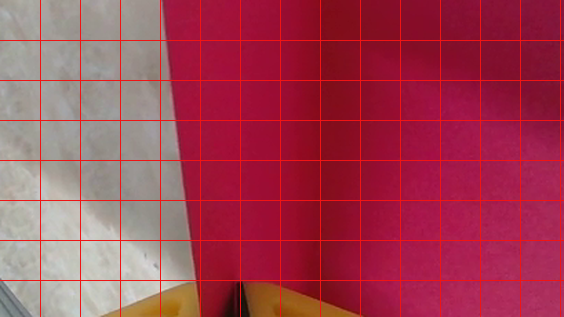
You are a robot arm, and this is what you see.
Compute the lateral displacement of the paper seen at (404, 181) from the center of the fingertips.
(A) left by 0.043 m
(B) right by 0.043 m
(B) right by 0.043 m

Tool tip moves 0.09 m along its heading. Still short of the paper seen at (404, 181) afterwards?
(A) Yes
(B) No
(B) No

